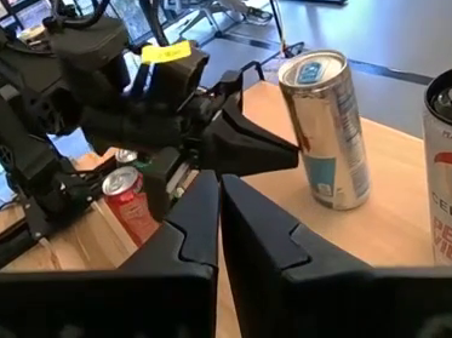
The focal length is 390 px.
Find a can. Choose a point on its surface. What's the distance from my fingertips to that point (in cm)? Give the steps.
Where the fingertips would meet: pixel (227, 186), depth ≈ 10.9 cm
Can: pixel (315, 75), depth ≈ 28.9 cm
Ahead = object depth - fingertip depth = 28.9 - 10.9 = 18.0 cm
Right of the fingertips ≈ 8.2 cm
Down from the fingertips ≈ -5.1 cm
Distance = sqrt(ahead^2 + right^2 + down^2) = sqrt(18.0^2 + 8.2^2 + (-5.1)^2) = 20.4 cm
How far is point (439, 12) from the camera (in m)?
2.392
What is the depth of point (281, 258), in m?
0.062
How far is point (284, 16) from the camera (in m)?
3.240
